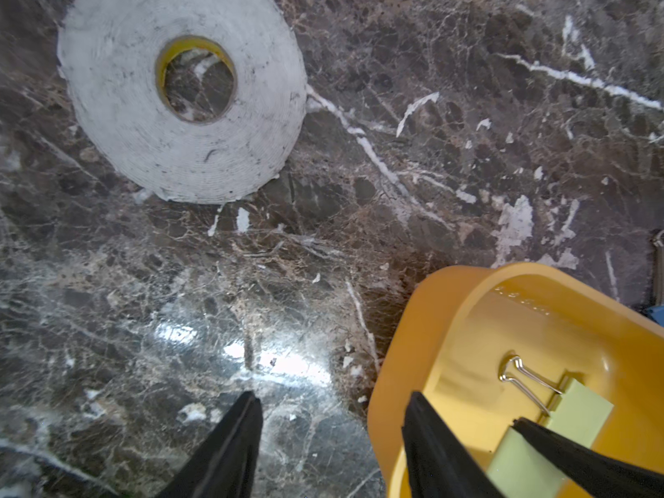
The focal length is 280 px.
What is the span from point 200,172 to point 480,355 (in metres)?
0.23

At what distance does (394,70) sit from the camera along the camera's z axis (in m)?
0.19

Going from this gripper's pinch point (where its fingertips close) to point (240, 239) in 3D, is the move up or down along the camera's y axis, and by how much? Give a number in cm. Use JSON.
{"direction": "up", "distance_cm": 5.6}

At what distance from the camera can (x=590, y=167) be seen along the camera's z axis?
0.23 metres

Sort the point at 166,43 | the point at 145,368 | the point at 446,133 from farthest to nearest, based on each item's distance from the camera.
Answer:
the point at 446,133 → the point at 145,368 → the point at 166,43

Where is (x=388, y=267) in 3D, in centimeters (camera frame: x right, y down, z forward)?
(4.0, 1.2, 19.7)

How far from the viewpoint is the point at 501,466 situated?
15.7 centimetres

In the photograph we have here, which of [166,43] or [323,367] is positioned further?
[323,367]

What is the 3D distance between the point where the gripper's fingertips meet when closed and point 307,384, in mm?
104

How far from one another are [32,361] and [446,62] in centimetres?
30.5

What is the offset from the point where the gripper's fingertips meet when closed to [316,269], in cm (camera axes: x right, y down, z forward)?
(-1.1, -3.7, 9.0)

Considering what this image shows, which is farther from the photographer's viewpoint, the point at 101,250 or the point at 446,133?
the point at 446,133

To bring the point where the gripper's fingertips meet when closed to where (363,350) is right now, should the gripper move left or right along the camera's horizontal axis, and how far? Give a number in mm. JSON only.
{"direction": "right", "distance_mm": 21}

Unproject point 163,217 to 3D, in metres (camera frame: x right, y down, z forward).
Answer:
(-0.097, -0.017, 0.161)

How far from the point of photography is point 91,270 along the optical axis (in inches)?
6.10

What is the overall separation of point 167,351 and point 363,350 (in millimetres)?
125

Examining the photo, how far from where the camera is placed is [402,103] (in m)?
0.19

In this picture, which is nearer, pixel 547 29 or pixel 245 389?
pixel 245 389

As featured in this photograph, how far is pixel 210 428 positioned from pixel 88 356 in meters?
0.08

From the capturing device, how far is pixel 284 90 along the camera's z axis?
161 mm

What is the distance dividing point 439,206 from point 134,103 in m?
0.19

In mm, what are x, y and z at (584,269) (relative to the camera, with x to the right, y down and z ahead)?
(221, 17, 242)

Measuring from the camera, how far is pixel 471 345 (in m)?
0.22

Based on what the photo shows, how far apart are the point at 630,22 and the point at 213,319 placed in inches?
15.56

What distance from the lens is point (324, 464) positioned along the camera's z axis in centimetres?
19.9

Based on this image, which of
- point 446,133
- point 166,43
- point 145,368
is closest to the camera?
point 166,43

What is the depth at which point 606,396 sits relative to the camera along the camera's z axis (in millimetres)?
245
